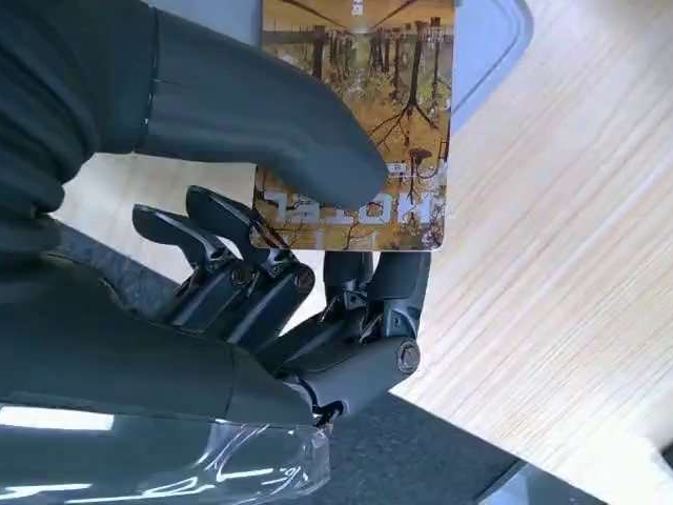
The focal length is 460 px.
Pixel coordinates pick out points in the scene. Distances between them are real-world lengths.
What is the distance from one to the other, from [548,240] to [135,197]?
186 mm

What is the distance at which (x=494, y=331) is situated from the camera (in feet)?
0.76

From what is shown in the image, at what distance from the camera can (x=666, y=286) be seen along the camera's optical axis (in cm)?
22.8

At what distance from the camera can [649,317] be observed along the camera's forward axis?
23.6cm

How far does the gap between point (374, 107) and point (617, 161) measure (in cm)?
14.0

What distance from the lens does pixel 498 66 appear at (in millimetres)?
158

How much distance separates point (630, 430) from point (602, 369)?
0.200ft

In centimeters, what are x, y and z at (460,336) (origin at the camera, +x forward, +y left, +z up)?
(23.2, -6.5, -4.4)

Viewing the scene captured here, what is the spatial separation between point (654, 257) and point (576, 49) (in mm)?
117

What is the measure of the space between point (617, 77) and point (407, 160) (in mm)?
125

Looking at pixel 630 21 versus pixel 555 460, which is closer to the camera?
pixel 630 21

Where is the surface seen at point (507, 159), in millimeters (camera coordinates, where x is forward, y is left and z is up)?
(191, -74, 40)

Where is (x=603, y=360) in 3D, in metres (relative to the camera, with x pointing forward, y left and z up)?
(0.248, -0.154, -0.062)

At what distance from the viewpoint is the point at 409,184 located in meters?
0.12

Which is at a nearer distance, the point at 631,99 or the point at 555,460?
the point at 631,99

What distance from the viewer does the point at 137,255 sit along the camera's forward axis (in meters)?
0.20

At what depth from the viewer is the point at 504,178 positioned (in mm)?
195

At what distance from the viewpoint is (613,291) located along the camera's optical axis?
0.23m

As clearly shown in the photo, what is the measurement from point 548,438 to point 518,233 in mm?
152

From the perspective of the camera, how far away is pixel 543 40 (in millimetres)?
171
